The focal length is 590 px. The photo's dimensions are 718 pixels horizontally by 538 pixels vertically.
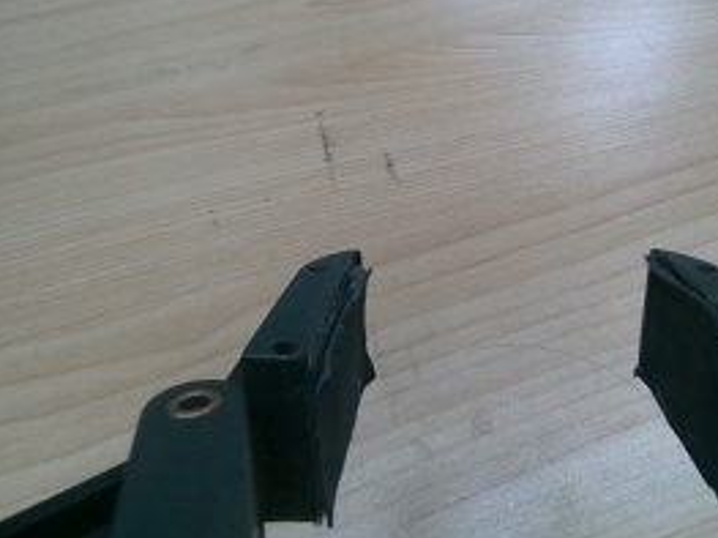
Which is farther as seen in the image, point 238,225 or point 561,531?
point 238,225

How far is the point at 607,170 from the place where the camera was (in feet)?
0.645

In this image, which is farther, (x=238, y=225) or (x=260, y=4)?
(x=260, y=4)

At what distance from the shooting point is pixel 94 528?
0.228 feet

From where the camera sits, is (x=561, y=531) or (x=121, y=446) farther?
(x=121, y=446)

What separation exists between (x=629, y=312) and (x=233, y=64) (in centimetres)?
19.5

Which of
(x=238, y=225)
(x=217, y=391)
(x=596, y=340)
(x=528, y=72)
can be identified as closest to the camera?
(x=217, y=391)

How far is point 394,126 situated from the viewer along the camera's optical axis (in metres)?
0.226

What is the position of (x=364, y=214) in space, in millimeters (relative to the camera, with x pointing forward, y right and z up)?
(203, 2, 18)

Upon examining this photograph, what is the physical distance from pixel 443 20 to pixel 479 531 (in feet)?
0.702

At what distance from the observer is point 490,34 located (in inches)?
9.93

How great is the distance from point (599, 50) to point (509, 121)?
0.192 ft

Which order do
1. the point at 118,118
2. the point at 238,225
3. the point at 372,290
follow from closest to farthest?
the point at 372,290 → the point at 238,225 → the point at 118,118

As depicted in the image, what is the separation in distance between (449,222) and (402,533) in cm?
9.7

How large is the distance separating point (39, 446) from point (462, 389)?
11.6 cm

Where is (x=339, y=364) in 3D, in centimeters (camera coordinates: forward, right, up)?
(8.7, -0.2, -1.4)

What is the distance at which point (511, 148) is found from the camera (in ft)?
0.688

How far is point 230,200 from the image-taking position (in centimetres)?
21.7

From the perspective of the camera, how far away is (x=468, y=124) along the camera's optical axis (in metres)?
0.221

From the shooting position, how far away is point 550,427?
14.9cm

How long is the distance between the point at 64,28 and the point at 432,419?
26.5 centimetres

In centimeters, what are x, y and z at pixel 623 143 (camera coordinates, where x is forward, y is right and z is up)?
(20.3, 9.5, 4.5)

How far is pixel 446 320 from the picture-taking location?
0.569 feet
